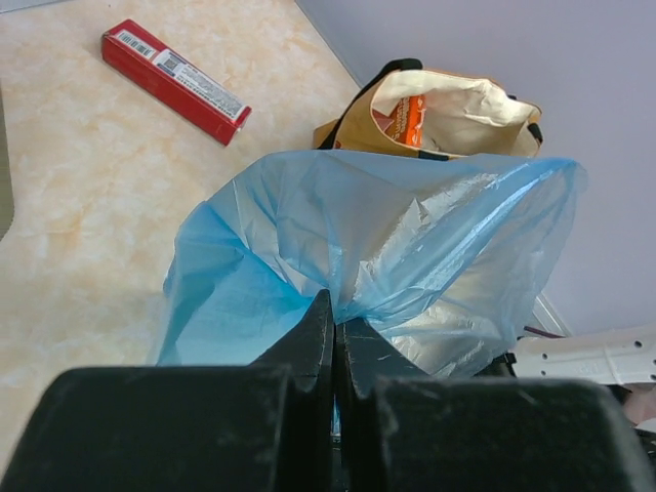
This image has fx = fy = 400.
1. Is the red box at (130,48) to the right of the light-blue trash bag at (438,251) or to the left of it, in the image?
Left.
2. In camera depth, does carrying the light-blue trash bag at (438,251) to the red box at (130,48) take it farther from the lens or closer to the lens?
Farther.
3. Is the width of the red box at (130,48) shorter than 130 mm?
Yes.
